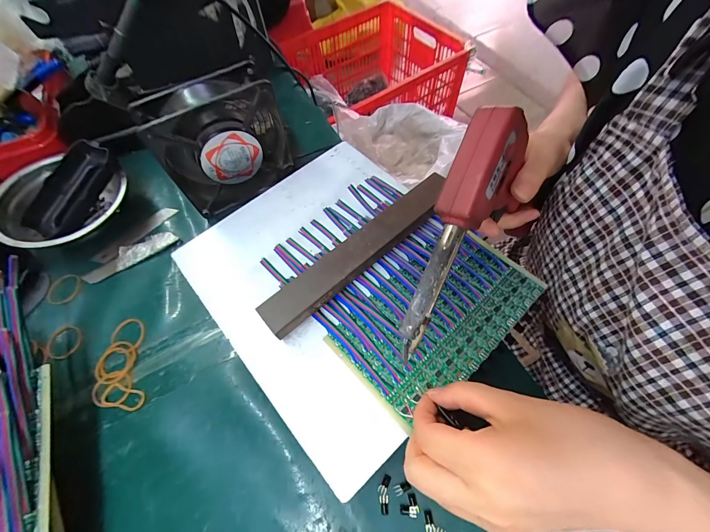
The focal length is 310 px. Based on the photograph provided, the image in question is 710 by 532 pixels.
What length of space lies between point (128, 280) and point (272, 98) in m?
0.23

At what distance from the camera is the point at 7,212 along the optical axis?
1.024ft

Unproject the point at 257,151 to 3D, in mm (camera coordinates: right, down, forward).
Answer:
(-101, -120, 321)

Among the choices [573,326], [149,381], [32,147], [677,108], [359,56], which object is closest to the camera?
[677,108]

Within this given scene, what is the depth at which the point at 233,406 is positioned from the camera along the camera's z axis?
0.26m

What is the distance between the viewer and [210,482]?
9.38 inches

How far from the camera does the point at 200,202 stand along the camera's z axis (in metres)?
0.34

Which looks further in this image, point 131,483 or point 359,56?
point 359,56

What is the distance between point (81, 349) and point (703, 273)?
461 millimetres

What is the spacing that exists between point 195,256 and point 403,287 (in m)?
0.19

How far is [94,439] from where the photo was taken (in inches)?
9.98

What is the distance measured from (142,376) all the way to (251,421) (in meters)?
0.11

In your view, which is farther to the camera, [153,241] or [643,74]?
[153,241]

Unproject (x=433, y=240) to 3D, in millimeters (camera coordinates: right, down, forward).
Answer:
(73, -24, 285)

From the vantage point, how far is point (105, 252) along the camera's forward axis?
0.34 metres

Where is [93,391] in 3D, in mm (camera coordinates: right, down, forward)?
(-230, 111, 271)

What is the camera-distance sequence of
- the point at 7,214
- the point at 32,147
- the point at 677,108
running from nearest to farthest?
the point at 677,108 < the point at 7,214 < the point at 32,147

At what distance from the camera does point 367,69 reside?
5.244 ft

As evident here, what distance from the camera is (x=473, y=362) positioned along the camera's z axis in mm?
233

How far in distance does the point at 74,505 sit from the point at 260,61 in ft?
1.76

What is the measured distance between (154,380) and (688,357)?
375mm

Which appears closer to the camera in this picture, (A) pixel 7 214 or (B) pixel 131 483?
(B) pixel 131 483

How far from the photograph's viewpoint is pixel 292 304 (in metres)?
0.24
